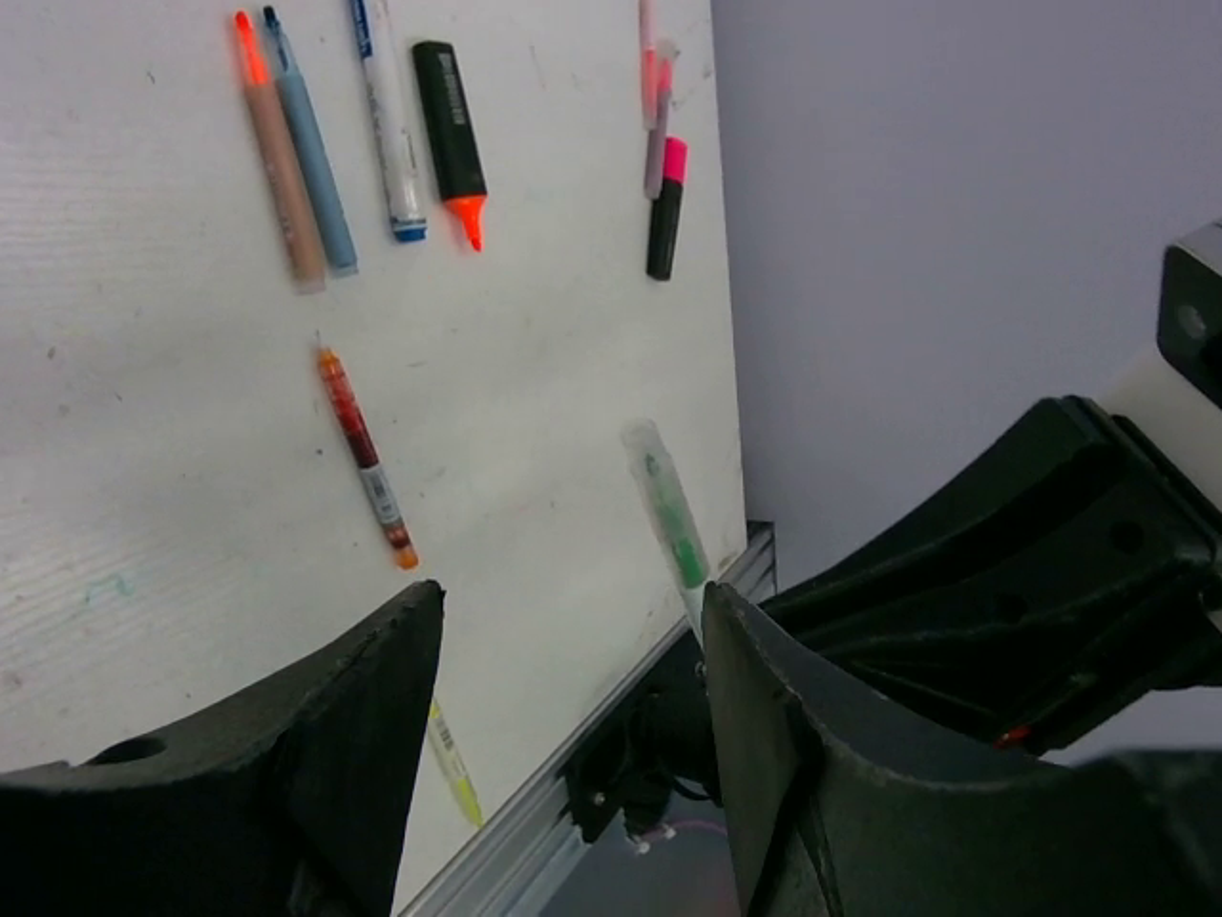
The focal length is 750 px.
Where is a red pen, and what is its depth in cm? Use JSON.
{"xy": [340, 396], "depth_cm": 33.0}
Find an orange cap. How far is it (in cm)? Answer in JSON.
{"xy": [464, 209], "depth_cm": 38.2}
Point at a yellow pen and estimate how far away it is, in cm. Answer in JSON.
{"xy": [464, 784], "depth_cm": 42.1}
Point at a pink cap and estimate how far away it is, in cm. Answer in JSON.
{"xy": [676, 151], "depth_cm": 56.6}
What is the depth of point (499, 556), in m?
0.439
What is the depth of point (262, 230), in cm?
30.0
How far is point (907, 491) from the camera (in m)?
0.730
